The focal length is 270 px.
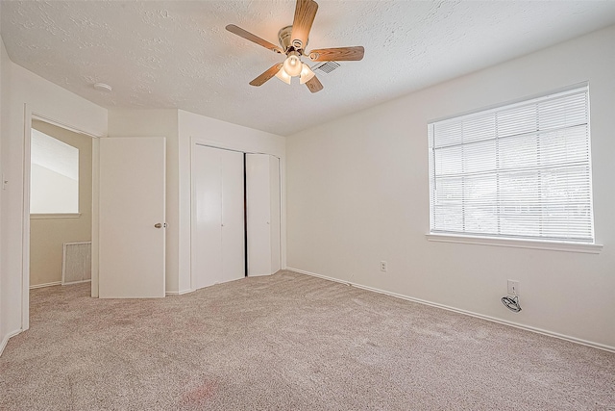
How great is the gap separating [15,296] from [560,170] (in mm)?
4831

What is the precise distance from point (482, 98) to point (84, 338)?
13.8ft

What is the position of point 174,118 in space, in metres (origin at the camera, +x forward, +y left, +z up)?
(3.50, 1.73, 1.12)

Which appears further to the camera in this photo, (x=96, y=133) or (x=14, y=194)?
(x=96, y=133)

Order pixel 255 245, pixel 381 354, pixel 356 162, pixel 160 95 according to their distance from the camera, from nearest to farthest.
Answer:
pixel 381 354
pixel 160 95
pixel 356 162
pixel 255 245

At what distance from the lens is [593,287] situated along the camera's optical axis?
2090 millimetres

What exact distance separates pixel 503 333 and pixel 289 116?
3399mm

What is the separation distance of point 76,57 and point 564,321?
462 cm

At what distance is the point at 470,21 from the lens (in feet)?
6.28

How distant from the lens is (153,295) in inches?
131

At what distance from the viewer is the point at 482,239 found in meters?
2.64

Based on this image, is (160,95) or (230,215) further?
(230,215)

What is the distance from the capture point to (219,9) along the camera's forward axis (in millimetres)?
1765

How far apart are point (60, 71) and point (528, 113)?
4.31 metres

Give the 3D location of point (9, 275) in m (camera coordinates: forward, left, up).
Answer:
(2.31, 2.56, -0.60)

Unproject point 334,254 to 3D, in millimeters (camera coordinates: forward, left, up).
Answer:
(4055, -412, -737)

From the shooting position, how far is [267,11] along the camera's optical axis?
1786mm

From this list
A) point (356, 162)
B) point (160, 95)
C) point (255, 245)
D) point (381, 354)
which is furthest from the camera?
point (255, 245)

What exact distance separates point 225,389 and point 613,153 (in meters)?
3.17

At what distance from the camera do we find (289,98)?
3.20 meters

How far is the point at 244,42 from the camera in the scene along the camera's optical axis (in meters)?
2.12

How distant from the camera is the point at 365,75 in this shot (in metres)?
2.66

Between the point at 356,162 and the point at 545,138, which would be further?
the point at 356,162
